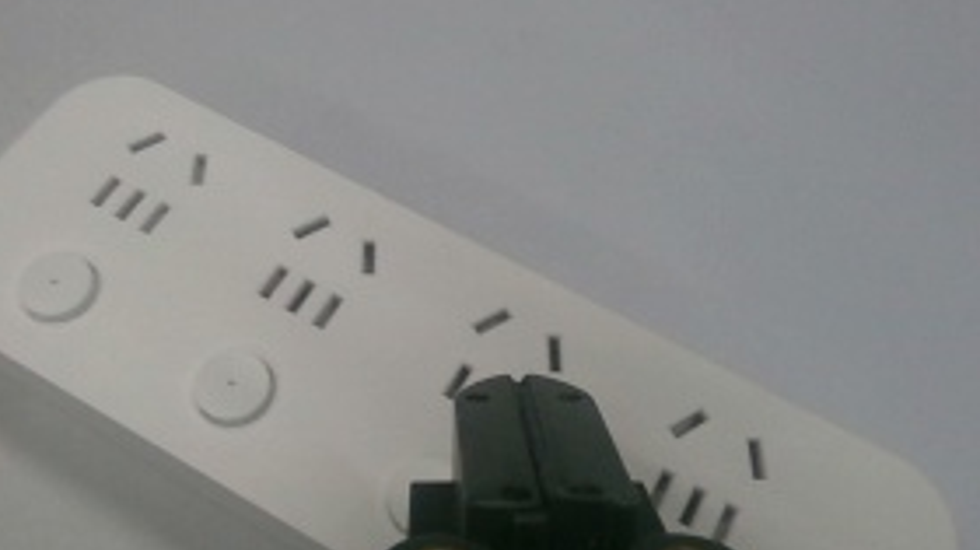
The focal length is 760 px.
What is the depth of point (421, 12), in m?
0.22
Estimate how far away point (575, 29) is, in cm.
21.8
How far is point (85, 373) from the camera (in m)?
0.14
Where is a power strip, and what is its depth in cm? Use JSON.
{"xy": [271, 317], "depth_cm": 14.8}
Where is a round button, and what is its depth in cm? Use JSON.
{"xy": [57, 282], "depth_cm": 14.8}
